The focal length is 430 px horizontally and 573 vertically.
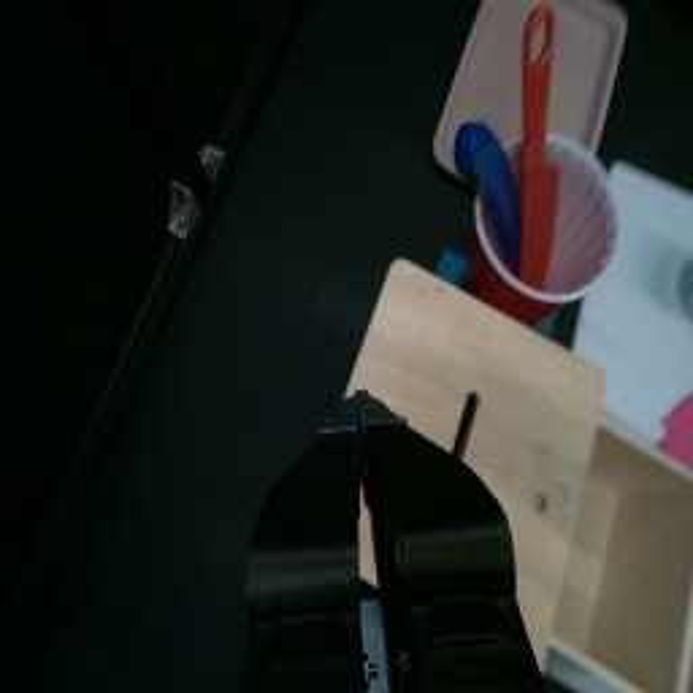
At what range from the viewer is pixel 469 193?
450 mm

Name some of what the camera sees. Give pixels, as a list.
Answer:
- wooden box (621, 553)

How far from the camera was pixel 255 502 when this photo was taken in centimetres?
37.7

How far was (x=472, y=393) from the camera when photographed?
27.1 centimetres

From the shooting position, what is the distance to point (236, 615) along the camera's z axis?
13.99 inches
